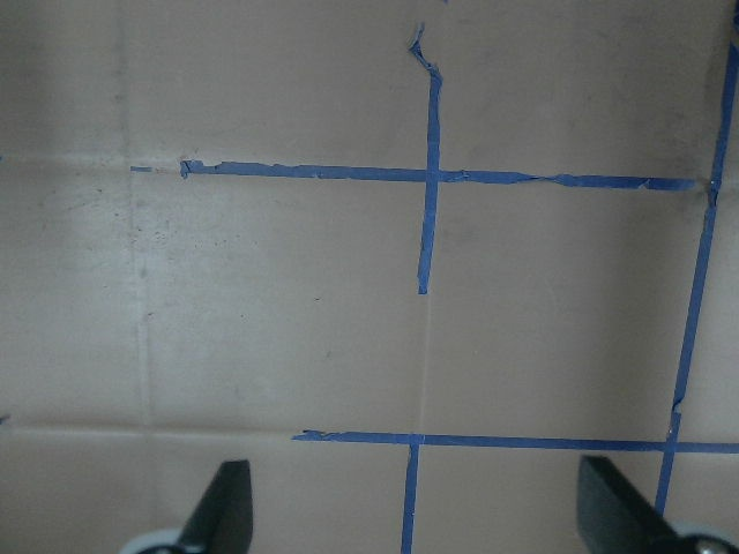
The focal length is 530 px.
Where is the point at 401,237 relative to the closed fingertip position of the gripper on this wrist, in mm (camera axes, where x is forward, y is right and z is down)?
(293, 10, -91)

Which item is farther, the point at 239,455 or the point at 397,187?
the point at 239,455

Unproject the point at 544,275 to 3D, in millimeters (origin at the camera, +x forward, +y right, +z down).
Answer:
(459, 144, 2)

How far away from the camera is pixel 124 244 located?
17.84 inches

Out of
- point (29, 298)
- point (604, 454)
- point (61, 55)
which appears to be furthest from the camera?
point (604, 454)

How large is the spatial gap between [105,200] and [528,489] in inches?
18.04

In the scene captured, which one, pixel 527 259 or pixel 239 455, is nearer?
pixel 527 259

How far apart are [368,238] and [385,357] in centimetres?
10.8

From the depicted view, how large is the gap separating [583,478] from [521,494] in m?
0.403

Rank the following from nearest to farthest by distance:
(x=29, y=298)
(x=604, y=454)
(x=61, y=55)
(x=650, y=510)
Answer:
(x=650, y=510) → (x=61, y=55) → (x=29, y=298) → (x=604, y=454)

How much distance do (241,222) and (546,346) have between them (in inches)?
11.28

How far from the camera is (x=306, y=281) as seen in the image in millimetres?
460

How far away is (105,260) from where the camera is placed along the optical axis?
456mm

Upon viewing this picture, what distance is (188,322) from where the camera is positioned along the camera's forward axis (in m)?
0.467

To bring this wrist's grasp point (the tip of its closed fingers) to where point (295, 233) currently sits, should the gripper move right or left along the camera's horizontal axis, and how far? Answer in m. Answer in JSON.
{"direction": "left", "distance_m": 0.080}

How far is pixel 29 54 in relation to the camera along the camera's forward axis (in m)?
0.421

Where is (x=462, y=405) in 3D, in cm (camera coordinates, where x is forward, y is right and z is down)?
(48.4, 7.8, 12.0)

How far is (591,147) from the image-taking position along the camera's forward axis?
1.434ft

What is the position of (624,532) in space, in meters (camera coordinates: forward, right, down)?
(0.118, 0.055, 0.058)

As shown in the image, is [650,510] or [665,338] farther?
[665,338]

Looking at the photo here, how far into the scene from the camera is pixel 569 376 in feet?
1.571

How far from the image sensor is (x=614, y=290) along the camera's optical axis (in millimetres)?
462

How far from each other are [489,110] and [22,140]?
381 mm

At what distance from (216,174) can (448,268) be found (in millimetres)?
210

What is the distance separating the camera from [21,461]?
496mm

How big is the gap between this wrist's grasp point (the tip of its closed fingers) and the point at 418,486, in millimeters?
371

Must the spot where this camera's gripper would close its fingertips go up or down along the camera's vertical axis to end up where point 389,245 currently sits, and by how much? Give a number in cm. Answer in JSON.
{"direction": "up", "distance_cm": 8.4}
